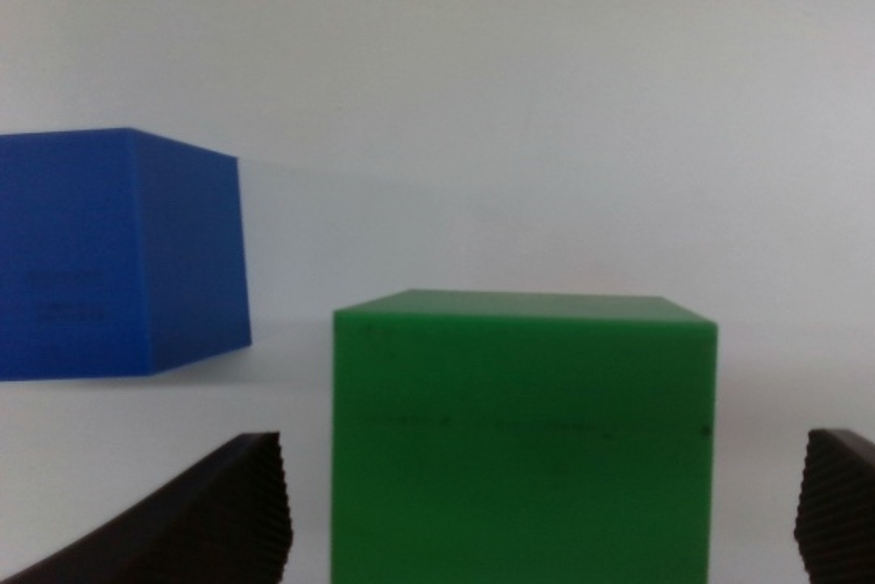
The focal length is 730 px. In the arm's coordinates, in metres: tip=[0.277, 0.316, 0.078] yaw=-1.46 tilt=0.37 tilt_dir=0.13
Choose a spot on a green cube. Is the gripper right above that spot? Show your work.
Green cube: at (524, 399)
Spot straight below the gripper: (553, 493)
Offset right in the image ≈ -0.004 m
Offset up in the image ≈ 0.018 m
Image right, in the arm's axes = (cos(yaw), sin(yaw)) = (cos(-1.46), sin(-1.46)) = (0.111, -0.994)
Image up, in the arm's axes = (-sin(yaw), cos(yaw)) = (0.994, 0.111)
Move = offset right * image right + offset up * image up = -0.004 * (0.111, -0.994) + 0.018 * (0.994, 0.111) = (0.017, 0.006) m
Goal = tip + move = (0.277, 0.316) + (0.017, 0.006) = (0.294, 0.322) m
Length of the move = sqrt(0.017^2 + 0.006^2) = 0.018 m
Lined up (within 0.02 m)? 0.018 < 0.02, so yes
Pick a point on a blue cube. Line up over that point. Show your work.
Blue cube: at (123, 294)
Spot straight below the gripper: (553, 493)
Offset right in the image ≈ -0.084 m
Offset up in the image ≈ 0.033 m
Image right, in the arm's axes = (cos(yaw), sin(yaw)) = (cos(-1.46), sin(-1.46)) = (0.111, -0.994)
Image up, in the arm's axes = (-sin(yaw), cos(yaw)) = (0.994, 0.111)
Move = offset right * image right + offset up * image up = -0.084 * (0.111, -0.994) + 0.033 * (0.994, 0.111) = (0.023, 0.087) m
Goal = tip + move = (0.277, 0.316) + (0.023, 0.087) = (0.300, 0.403) m
Length of the move = sqrt(0.023^2 + 0.087^2) = 0.090 m
Lined up before moving (within 0.02 m)? 0.090 >= 0.02, so no
